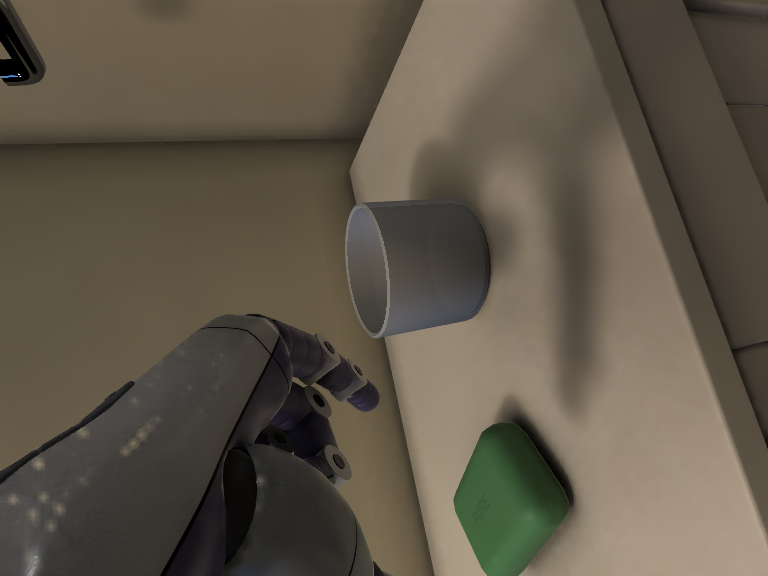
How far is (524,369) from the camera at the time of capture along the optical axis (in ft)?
0.752

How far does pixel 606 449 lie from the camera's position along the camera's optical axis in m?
0.184

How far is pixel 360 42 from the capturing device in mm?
355

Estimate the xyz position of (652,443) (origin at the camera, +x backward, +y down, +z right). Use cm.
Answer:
(-16.3, 5.7, 9.8)

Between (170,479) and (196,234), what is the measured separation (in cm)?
37.1

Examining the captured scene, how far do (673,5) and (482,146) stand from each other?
9.8 centimetres

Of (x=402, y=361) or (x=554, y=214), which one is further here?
(x=402, y=361)

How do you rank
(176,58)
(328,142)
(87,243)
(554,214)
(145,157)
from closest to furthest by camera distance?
(554,214), (176,58), (87,243), (145,157), (328,142)

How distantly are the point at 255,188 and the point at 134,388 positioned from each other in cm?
36.8

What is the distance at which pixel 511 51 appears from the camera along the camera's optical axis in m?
0.207

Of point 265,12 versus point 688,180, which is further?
point 265,12

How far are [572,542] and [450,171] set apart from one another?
0.208 m

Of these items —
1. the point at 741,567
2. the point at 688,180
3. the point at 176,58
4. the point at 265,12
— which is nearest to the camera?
the point at 741,567

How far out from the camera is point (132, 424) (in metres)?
0.082

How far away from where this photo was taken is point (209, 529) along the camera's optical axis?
7.5cm

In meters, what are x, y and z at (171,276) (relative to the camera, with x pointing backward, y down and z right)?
(-0.394, -0.010, -0.188)

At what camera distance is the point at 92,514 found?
64mm

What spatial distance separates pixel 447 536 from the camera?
0.352 metres

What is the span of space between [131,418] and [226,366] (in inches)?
1.00

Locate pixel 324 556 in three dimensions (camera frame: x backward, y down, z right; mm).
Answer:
(-92, 56, -12)

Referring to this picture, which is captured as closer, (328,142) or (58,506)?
(58,506)

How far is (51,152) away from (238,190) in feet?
0.520

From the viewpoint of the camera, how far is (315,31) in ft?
1.098
